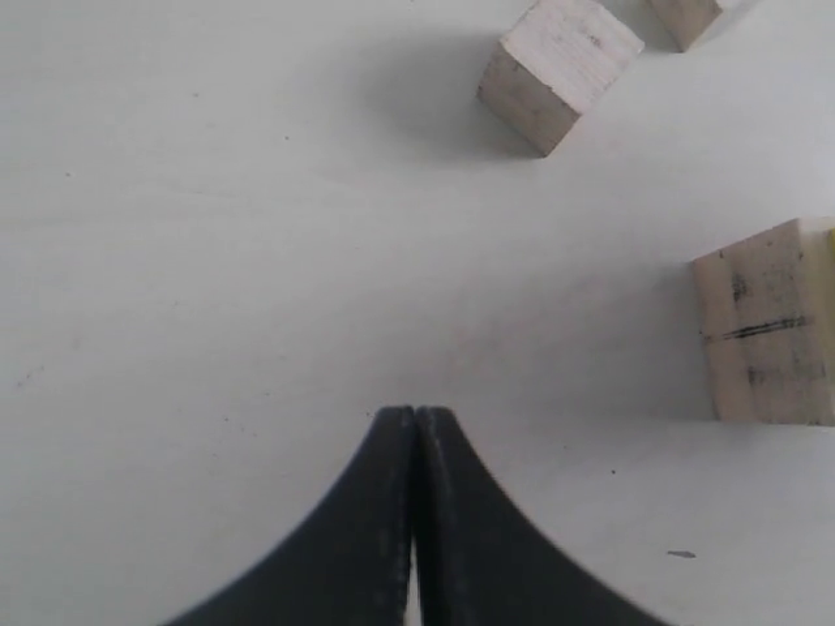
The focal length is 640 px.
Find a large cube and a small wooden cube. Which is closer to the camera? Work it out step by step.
Large cube: pixel (692, 20), depth ≈ 33.3 cm
Small wooden cube: pixel (566, 51), depth ≈ 28.7 cm
Comparison: 28.7 < 33.3
Closer: small wooden cube
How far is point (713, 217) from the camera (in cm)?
33.3
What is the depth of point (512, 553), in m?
0.072
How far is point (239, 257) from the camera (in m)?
0.305
